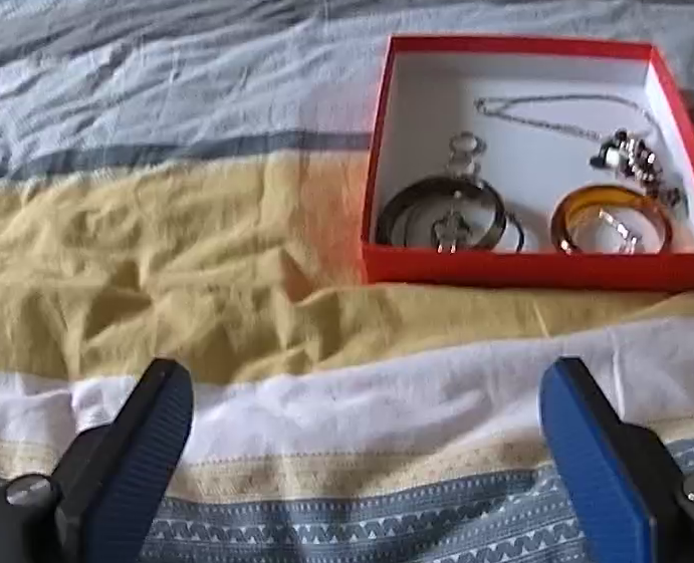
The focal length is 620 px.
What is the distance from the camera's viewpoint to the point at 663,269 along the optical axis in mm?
300

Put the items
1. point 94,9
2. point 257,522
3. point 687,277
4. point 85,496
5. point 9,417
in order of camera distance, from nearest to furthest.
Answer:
point 85,496, point 257,522, point 9,417, point 687,277, point 94,9

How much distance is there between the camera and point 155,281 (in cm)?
34.4

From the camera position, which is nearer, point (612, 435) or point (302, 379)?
point (612, 435)

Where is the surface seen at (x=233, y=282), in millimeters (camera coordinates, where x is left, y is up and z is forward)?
(62, -1, 337)

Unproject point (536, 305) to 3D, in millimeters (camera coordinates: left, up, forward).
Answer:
(-98, -14, 310)

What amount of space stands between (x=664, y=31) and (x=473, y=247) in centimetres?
34.4

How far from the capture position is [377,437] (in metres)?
0.268

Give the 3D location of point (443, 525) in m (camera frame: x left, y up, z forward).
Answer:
(-0.039, -0.102, 0.241)

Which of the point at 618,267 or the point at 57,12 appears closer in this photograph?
the point at 618,267

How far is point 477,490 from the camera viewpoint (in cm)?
24.5

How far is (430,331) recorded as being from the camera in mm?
316

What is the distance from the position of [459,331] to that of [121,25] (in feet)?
1.634

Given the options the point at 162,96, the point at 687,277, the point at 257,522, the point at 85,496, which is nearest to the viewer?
the point at 85,496

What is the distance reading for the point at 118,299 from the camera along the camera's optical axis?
33.1 cm

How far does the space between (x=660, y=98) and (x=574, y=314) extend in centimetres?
20.3

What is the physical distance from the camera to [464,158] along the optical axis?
0.399 meters

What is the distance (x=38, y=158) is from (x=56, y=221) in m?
0.096

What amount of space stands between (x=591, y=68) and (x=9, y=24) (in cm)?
66.3

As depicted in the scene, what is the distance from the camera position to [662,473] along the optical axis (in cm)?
8.0

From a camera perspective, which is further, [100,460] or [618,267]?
[618,267]

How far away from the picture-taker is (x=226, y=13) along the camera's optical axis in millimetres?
576

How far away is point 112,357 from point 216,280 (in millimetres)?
72
